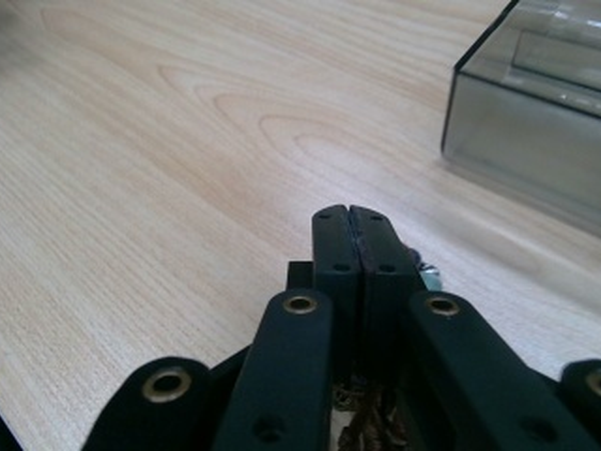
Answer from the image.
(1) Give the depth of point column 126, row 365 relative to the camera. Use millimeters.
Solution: I'd say 126 millimeters.
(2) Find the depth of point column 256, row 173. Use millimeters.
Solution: I'd estimate 164 millimeters.
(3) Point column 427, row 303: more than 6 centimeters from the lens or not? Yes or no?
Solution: yes
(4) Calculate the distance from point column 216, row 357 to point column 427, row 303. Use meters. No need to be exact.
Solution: Roughly 0.07 meters in a straight line.
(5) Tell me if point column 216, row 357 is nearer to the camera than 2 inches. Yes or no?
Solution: no
